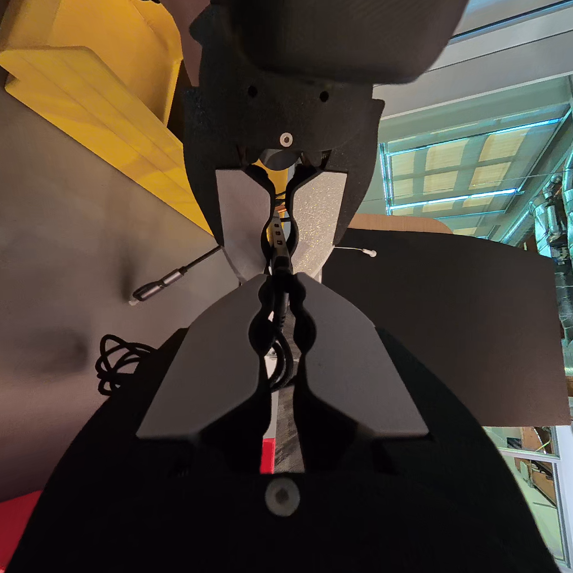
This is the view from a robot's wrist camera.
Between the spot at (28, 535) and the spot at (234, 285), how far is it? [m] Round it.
Roughly 0.44m in a straight line.
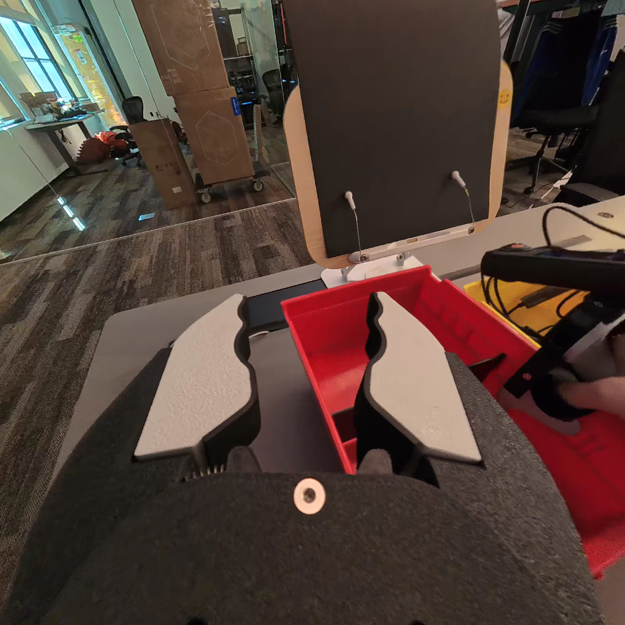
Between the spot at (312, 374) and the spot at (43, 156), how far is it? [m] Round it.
Roughly 5.98m in a straight line.
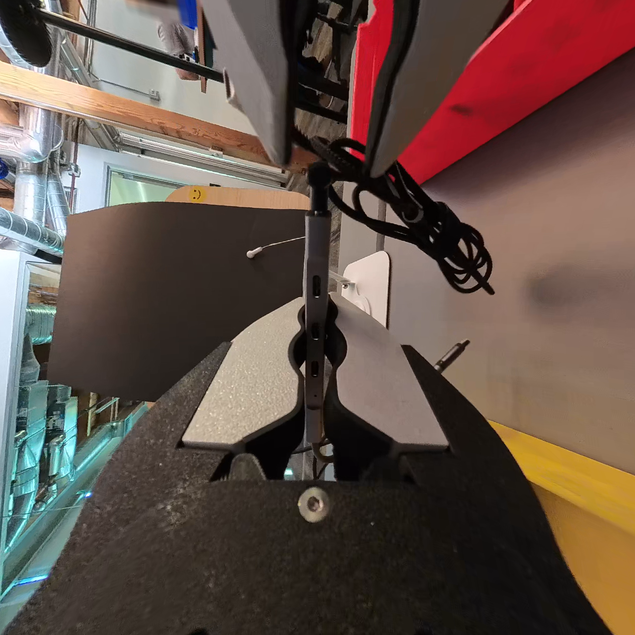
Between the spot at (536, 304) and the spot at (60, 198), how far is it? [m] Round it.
Roughly 4.06m in a straight line.
